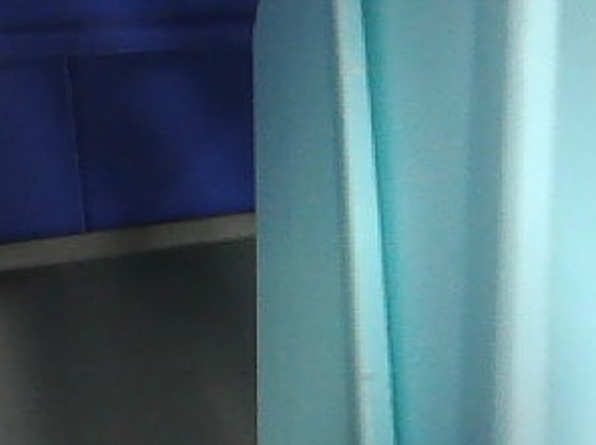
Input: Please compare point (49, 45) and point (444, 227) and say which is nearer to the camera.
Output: Point (444, 227)
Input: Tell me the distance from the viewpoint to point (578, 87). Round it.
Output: About 21 cm
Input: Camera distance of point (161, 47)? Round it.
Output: About 60 cm
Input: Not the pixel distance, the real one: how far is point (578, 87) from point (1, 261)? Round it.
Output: About 52 cm
